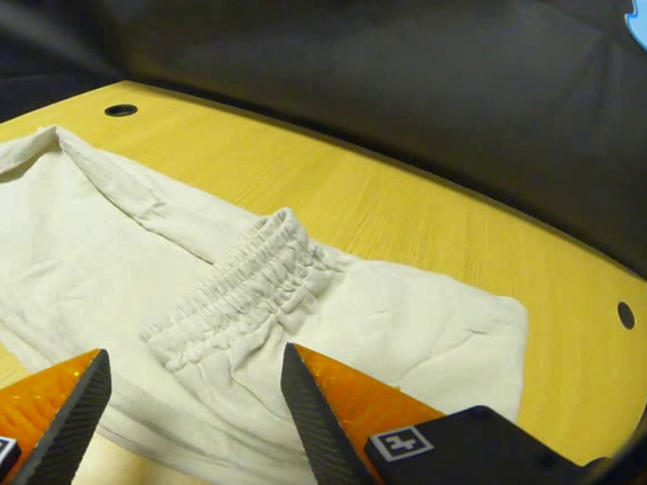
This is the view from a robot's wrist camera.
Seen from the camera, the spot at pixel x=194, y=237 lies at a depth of 30.3cm.
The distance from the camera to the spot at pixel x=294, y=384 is 13.9cm.
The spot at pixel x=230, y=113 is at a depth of 56.8cm.
